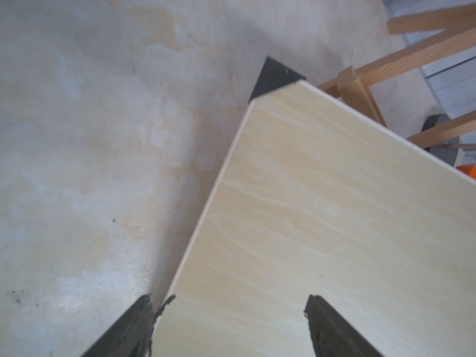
[request] What's the left-right separation from the fingertips to the board at (x=338, y=214) (inches)?
[reply] Right by 3.9 inches
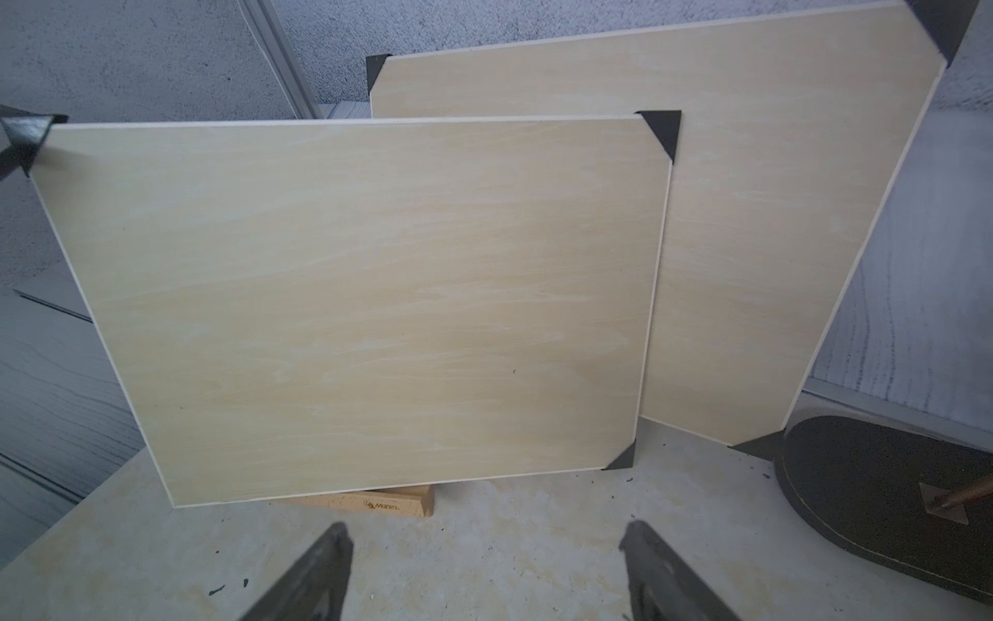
[request] What's the left-right separation from the fingertips to the black corner cap at (x=663, y=119) (inches)?
[reply] Right by 4.5 inches
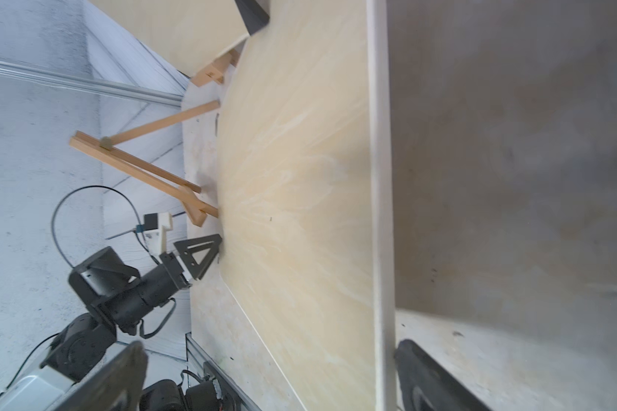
[request] What's the left-right separation from the fingertips to the small wooden easel at (x=102, y=150) (inches)?
[reply] Left by 11.1 inches
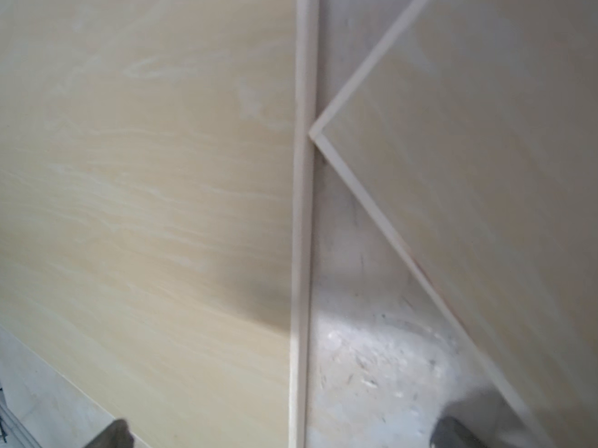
[request] What's the left-right separation from the fingertips to the board at (x=523, y=132) (inches)?
[reply] Right by 2.0 inches
